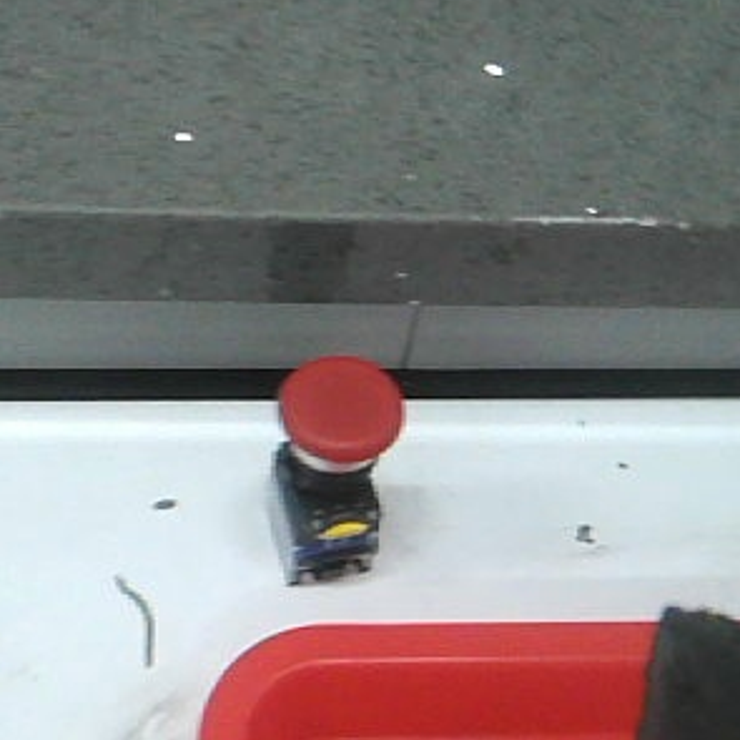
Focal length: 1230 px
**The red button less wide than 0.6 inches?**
Nope

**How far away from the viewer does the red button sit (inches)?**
Approximately 14.3 inches

